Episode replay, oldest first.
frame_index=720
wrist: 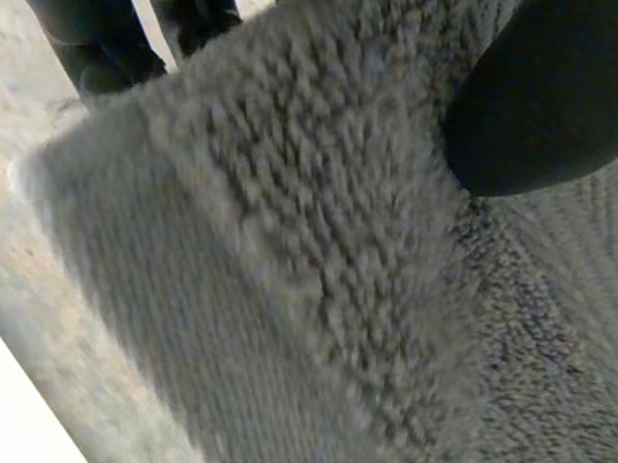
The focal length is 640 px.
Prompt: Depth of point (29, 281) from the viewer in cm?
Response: Point (29, 281) has a depth from the camera of 69.7 cm.

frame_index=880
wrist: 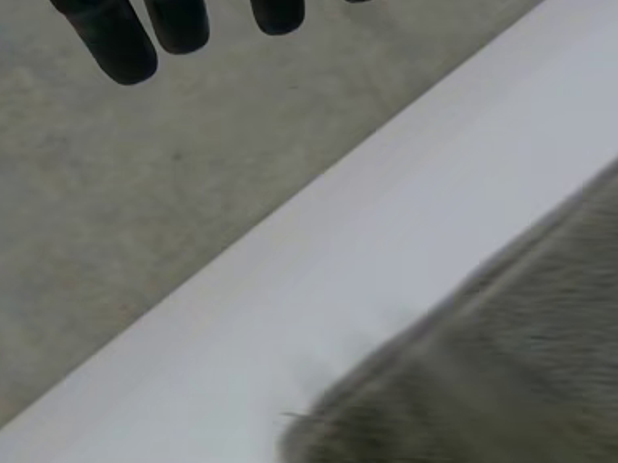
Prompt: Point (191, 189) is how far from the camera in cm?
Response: In camera coordinates, point (191, 189) has a depth of 62.5 cm.

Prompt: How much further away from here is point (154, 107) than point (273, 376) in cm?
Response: The additional distance from the camera to point (154, 107), beyond point (273, 376), is 23.1 cm.

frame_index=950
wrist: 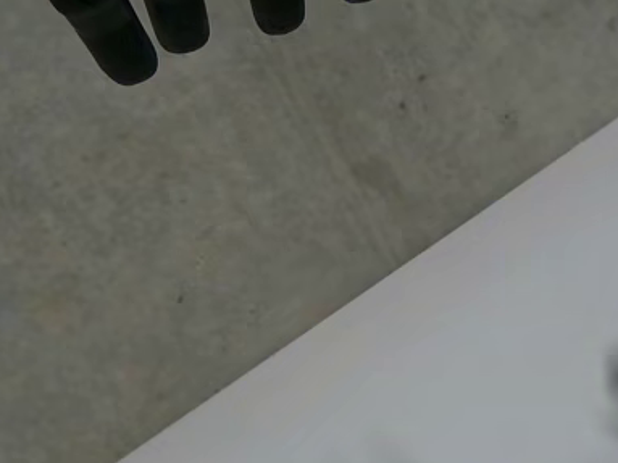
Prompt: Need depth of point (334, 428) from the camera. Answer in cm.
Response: Measured from the camera, point (334, 428) is 45.7 cm away.

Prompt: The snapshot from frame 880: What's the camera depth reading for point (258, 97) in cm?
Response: The depth of point (258, 97) is 62.7 cm.

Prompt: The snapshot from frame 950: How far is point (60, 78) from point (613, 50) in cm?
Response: The Euclidean distance from point (60, 78) to point (613, 50) measures 64.1 cm.

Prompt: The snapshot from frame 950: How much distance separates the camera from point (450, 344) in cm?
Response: Measured from the camera, point (450, 344) is 48.2 cm away.

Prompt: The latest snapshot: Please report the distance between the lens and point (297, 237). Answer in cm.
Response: Point (297, 237) appears at a camera distance of 66.9 cm.

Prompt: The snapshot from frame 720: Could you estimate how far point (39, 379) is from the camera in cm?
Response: Relative to the camera, point (39, 379) sits at a depth of 68.7 cm.

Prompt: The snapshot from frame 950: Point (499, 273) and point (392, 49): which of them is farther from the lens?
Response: For point (499, 273) versus point (392, 49), the deeper object is point (392, 49).

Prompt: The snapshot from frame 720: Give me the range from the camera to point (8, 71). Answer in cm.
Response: Seen from the camera, point (8, 71) lies at a depth of 72.1 cm.

